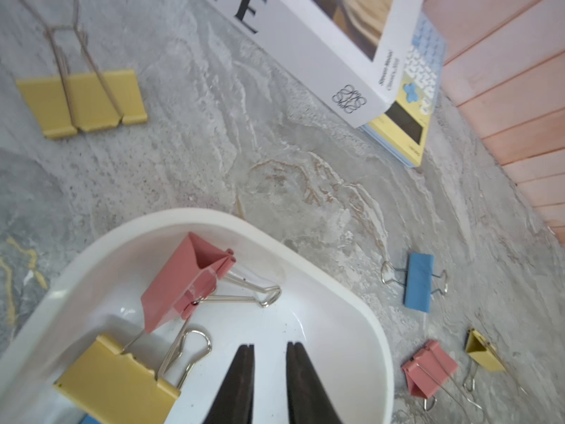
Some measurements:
Tell me how far into the scene the spot at [378, 171] sits, measured from the camera. [m] Leave out the unit.
Answer: 0.229
Estimate how far from the lens the spot at [25, 288] is. [m] Leave out the unit.
Answer: 0.107
Between the spot at [362, 124] and the spot at [150, 334], which is at greater depth?
Answer: spot at [362, 124]
The spot at [487, 374] vs the spot at [220, 331]: is the first one farther from the camera? (Y/N)
Answer: Y.
Distance of the spot at [515, 334] from the lens? [m] Leave out the unit.
Answer: 0.327
